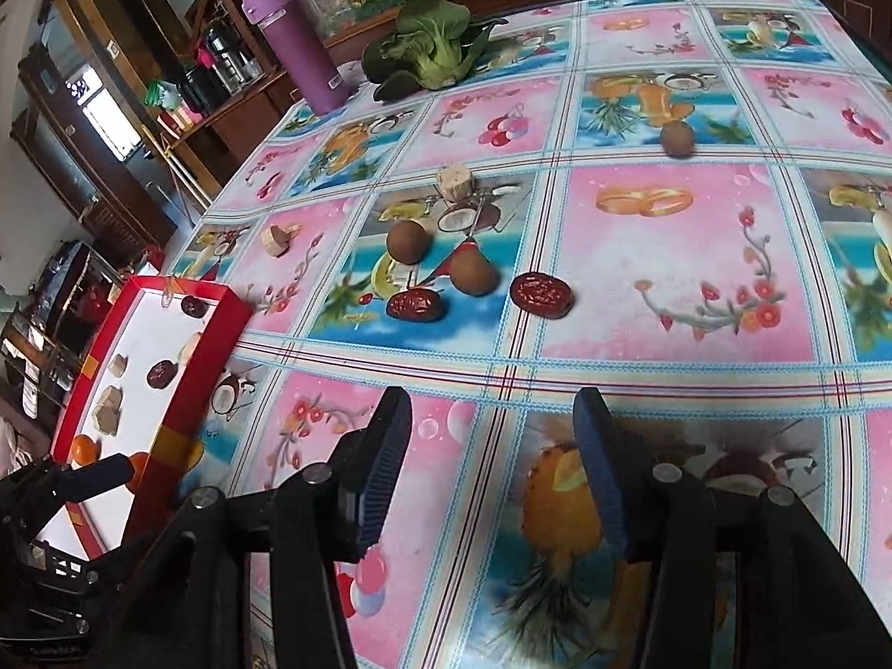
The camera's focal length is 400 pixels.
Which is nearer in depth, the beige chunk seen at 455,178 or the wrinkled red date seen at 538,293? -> The wrinkled red date.
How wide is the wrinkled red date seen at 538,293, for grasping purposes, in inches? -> 0.7 inches.
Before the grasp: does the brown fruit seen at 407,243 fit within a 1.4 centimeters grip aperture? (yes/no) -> No.
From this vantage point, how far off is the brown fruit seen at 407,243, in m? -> 0.221 meters.
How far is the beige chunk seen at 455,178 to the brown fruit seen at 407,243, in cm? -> 5.6 centimeters.
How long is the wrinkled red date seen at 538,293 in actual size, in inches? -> 1.1 inches.
